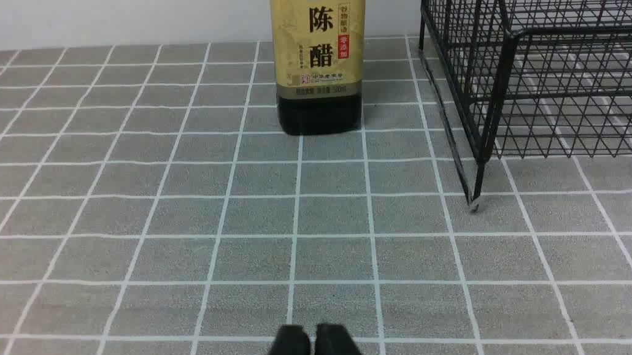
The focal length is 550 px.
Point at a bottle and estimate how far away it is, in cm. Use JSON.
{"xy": [317, 25], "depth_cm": 36.2}
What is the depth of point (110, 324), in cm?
29.6
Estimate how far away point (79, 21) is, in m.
0.538
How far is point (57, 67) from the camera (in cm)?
52.3
